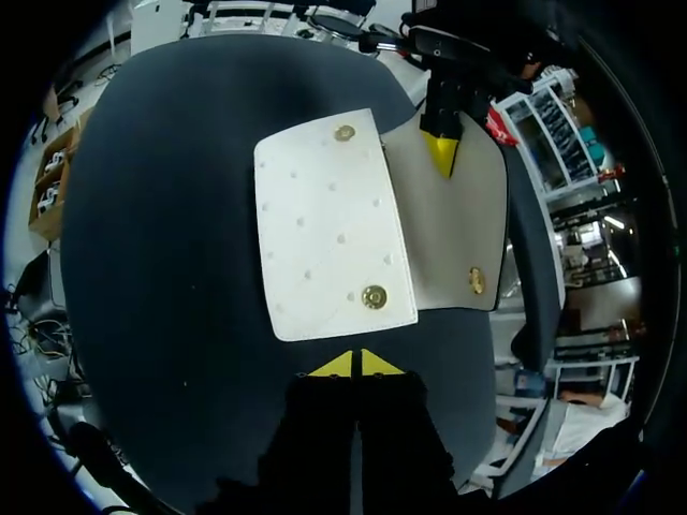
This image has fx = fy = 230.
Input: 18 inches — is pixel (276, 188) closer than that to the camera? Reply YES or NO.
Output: YES.
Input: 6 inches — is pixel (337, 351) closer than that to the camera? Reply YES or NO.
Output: NO.
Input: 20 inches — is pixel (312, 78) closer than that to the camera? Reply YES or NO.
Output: YES.
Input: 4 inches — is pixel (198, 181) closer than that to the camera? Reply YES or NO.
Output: NO.
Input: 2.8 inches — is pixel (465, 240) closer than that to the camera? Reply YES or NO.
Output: NO.
